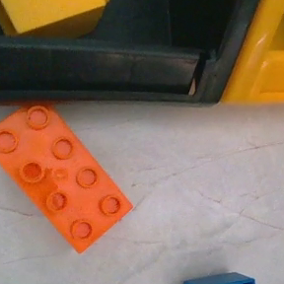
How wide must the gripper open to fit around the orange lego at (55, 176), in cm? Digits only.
3.1
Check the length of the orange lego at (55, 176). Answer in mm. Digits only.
62
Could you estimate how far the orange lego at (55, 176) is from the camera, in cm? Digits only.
16.2
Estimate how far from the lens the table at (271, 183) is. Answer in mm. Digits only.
229
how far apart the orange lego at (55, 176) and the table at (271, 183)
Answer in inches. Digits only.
4.9
